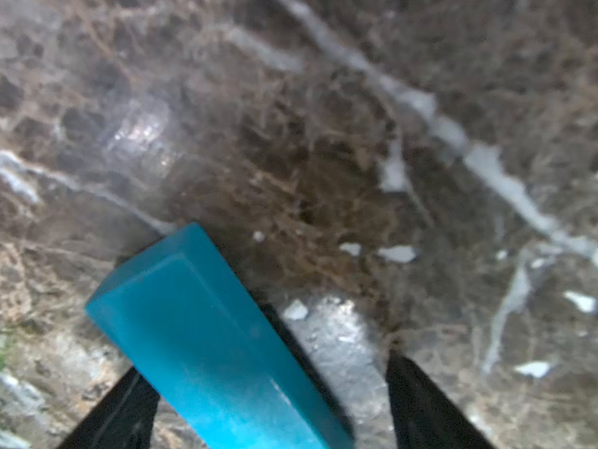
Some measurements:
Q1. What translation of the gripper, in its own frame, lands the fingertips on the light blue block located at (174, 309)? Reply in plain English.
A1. To get to the light blue block: 2.1 cm to the left, 3.3 cm up and 0.9 cm back.

